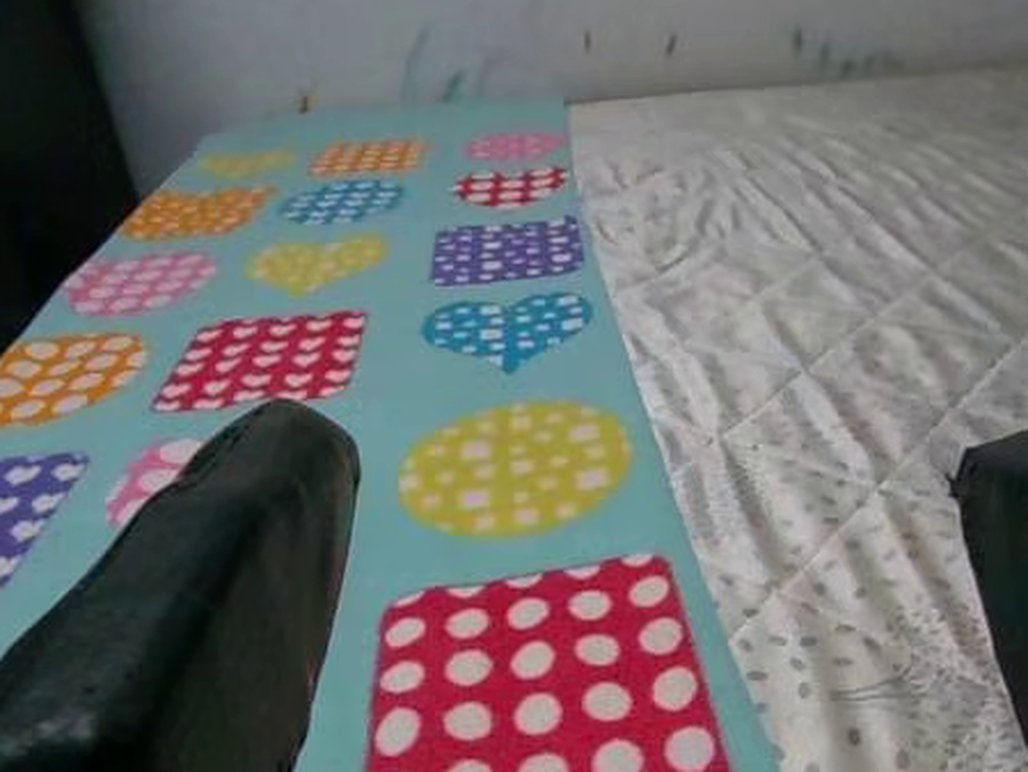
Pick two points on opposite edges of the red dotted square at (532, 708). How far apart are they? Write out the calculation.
Physical span ≈ 13.3 cm
Opposite edges: (372, 734), (704, 682)
Span in the image = √((704 - 372)² + (734 - 682)²) = 336 px
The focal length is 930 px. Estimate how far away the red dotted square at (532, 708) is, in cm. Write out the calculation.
Depth = focal length · physical span / span in the image = 930 · 13.3 / 336 = 36.8 cm
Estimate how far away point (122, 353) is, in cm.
69.3
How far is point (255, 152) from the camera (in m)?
1.13
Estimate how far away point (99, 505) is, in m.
0.53
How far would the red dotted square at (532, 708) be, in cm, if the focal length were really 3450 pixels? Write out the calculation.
Depth = focal length · physical span / span in the image = 3450 · 13.3 / 336 = 136.6 cm
